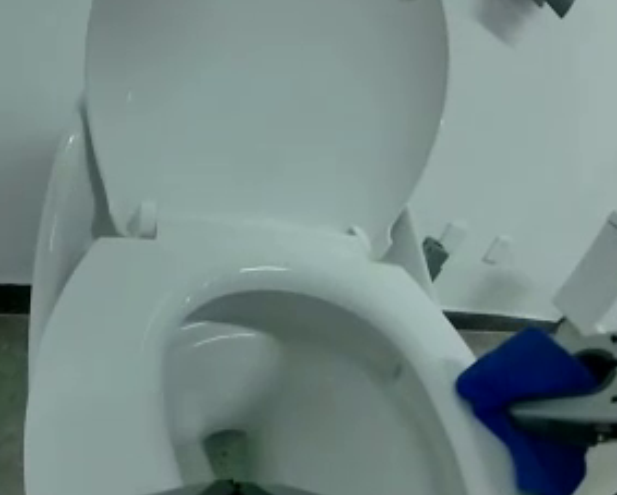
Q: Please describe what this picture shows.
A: The picture shows a white toilet with its lid raised, beside which a gripper at the right holds a blue cloth against the rim.
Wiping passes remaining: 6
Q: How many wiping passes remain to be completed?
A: 6 wiping passes.
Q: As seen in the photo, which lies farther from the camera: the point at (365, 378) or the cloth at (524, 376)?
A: The point at (365, 378)
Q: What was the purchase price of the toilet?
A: Cannot be determined from the image.
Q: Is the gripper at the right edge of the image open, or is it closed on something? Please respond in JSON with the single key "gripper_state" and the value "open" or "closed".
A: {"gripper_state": "closed"}
